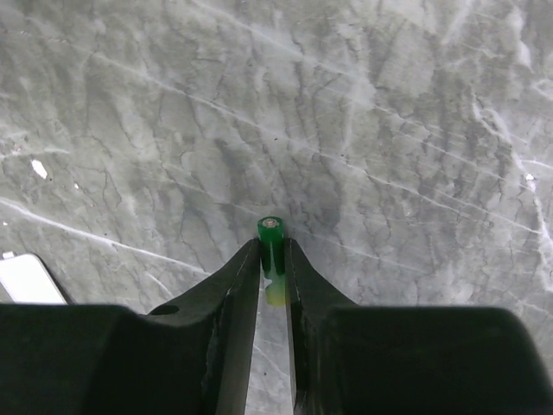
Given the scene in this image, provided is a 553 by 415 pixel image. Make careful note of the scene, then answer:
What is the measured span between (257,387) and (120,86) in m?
0.178

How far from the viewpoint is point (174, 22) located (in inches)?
4.29

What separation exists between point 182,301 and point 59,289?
0.129 meters

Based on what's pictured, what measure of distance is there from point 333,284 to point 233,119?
8.7cm

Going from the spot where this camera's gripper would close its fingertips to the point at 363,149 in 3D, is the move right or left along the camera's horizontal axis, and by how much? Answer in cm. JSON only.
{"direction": "right", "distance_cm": 3.5}

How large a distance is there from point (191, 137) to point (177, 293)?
8.2 cm

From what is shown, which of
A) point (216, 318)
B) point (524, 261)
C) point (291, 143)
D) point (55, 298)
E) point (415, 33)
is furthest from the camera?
point (55, 298)

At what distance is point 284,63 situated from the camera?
0.372ft

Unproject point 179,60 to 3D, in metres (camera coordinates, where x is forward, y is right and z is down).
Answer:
(0.115, -0.035, -0.049)

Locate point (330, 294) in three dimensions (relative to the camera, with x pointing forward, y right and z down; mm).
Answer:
(86, 12, 22)

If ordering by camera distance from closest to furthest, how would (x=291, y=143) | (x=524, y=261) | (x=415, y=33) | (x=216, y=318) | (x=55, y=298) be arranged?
(x=216, y=318)
(x=415, y=33)
(x=291, y=143)
(x=524, y=261)
(x=55, y=298)

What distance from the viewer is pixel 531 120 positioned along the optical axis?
0.118 metres

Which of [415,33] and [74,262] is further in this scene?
[74,262]

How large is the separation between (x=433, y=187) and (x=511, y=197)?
0.032m

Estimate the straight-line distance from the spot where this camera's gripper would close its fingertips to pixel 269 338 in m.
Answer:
0.061

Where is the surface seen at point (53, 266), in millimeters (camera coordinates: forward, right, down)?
(164, -112, 30)

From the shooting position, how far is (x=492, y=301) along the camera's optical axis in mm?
159

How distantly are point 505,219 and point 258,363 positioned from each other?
144mm

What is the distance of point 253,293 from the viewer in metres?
0.122

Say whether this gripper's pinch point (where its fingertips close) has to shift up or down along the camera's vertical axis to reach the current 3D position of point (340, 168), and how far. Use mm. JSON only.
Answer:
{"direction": "up", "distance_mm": 33}

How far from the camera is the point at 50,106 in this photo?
12.5cm

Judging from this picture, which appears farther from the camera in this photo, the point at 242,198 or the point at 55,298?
the point at 55,298

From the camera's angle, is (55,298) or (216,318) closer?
(216,318)

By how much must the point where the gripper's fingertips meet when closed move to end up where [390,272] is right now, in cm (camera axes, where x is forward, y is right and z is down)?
(0.5, 5.4, 1.2)

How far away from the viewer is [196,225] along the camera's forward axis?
0.147 m

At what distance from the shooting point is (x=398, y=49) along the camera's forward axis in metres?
0.109

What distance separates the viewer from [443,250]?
0.480 ft
